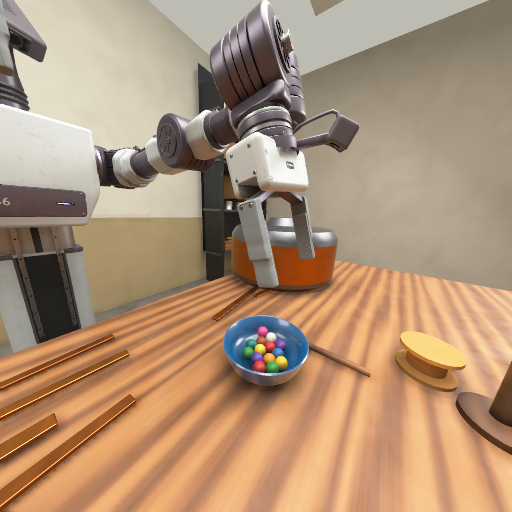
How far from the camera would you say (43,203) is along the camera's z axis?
0.441 meters

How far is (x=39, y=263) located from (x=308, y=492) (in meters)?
0.864

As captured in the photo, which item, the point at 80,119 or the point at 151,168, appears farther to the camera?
the point at 80,119

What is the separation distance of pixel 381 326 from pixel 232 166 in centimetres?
51.7

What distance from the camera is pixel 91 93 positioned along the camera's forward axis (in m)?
1.545

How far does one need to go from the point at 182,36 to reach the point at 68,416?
3.291m

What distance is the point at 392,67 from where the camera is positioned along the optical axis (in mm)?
2061

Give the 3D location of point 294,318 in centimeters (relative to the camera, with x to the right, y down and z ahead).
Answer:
(10.2, 16.6, 48.0)

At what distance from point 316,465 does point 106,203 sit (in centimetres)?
229.1

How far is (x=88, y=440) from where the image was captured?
0.212m

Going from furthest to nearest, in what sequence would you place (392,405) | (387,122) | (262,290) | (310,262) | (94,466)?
1. (387,122)
2. (262,290)
3. (310,262)
4. (392,405)
5. (94,466)

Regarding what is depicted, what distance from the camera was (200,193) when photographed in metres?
2.589

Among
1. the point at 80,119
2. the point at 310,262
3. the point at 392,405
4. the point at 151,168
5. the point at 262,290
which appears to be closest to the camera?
the point at 392,405

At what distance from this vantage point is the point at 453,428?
0.243 m

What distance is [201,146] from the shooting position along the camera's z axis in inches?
13.51

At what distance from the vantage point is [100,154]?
0.529 m

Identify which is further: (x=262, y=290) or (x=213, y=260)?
(x=213, y=260)

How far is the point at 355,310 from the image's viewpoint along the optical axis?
0.534 meters

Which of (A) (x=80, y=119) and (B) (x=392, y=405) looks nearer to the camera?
(B) (x=392, y=405)

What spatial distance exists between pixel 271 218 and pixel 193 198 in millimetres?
2098

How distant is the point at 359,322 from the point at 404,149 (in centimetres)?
262.2

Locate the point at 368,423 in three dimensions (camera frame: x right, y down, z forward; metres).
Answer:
(0.152, 0.226, 0.245)

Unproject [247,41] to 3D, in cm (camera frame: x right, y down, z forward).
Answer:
(-0.8, -20.1, 17.0)
